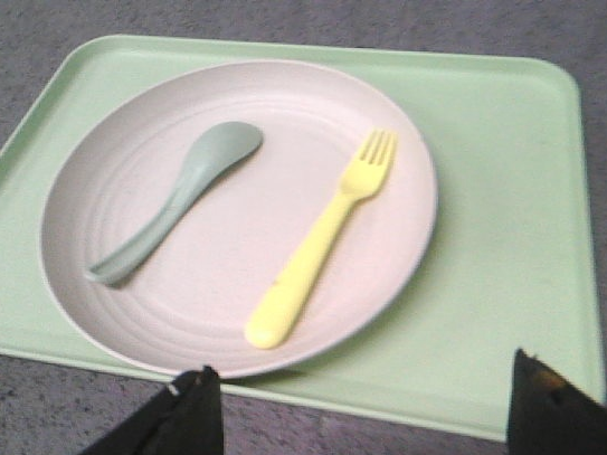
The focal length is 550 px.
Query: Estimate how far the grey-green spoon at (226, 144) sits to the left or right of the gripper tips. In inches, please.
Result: Estimate: 3.3 inches to the left.
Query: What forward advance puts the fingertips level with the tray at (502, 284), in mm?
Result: That'd be 178 millimeters.
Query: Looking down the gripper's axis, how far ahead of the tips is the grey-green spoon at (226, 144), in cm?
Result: 25.6 centimeters ahead.
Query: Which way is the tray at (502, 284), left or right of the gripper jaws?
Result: Hmm, right.
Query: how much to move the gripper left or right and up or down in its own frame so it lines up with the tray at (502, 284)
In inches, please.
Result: The gripper should go 3.1 inches to the right and 1.9 inches down.
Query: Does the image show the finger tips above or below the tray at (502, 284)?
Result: In the image, the finger tips are below the tray at (502, 284).
